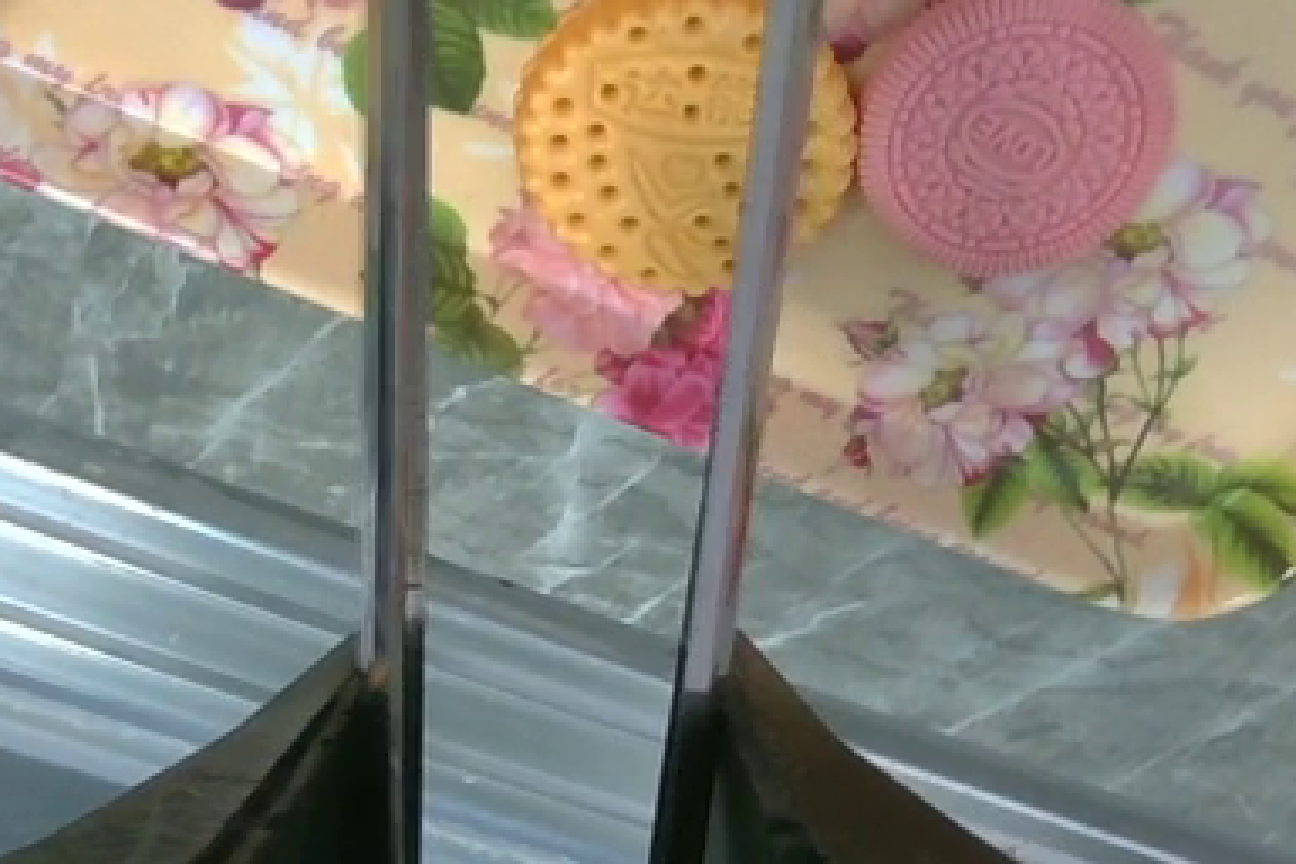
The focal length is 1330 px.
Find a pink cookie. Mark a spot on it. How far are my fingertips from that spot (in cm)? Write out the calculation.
Where the fingertips would meet: pixel (548, 656), depth ≈ 14.9 cm
Pink cookie: pixel (1034, 119), depth ≈ 18.5 cm
Ahead = object depth − fingertip depth = 18.5 − 14.9 = 3.6 cm
Right of the fingertips ≈ 6.7 cm
Down from the fingertips ≈ -7.0 cm
Straight-line distance = √(ahead² + right² + down²) = √(3.6² + 6.7² + (-7.0)²) = 10.3 cm
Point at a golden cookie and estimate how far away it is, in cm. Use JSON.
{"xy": [680, 86], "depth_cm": 18.1}
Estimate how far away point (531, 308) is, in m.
0.215
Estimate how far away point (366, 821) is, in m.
0.118
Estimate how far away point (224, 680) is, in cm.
28.8
